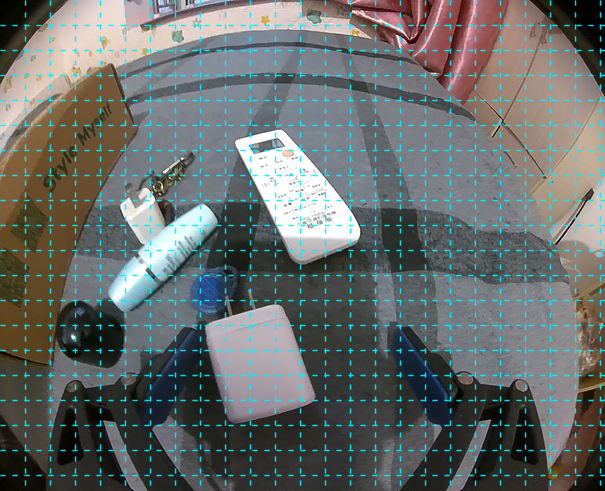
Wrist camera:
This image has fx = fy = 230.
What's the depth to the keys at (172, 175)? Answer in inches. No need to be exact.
7

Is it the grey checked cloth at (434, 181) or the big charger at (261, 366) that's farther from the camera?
grey checked cloth

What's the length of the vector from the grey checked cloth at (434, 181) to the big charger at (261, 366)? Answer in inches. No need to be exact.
8

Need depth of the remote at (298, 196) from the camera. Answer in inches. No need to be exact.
6

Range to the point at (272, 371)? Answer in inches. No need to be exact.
4

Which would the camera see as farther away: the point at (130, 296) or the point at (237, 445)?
point at (130, 296)

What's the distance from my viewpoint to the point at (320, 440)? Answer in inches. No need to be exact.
4

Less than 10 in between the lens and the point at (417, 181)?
Yes

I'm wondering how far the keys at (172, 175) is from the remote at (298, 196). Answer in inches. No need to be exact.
5

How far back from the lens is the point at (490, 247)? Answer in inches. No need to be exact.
6

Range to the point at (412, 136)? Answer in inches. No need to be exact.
8

